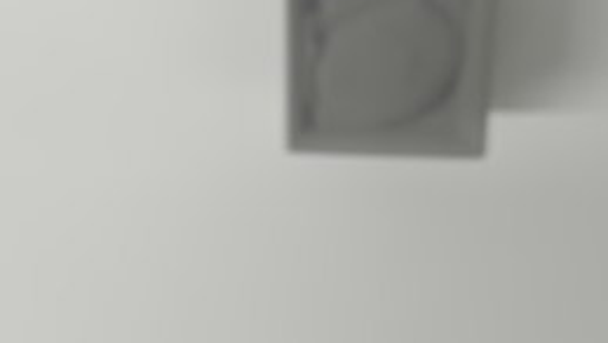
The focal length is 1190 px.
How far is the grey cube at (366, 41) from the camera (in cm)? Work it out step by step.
Physical size ~ 5.2 cm
Endpoints: (290, 39), (491, 45)
Size in the image = sqrt((491 - 290)**2 + (45 - 39)**2) = 201 px
Distance from the camera = focal length * physical size / size in the image = 1190 * 5.2 / 201 = 30.8 cm
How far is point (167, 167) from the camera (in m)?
0.369
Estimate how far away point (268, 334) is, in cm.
38.4
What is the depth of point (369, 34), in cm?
30.3
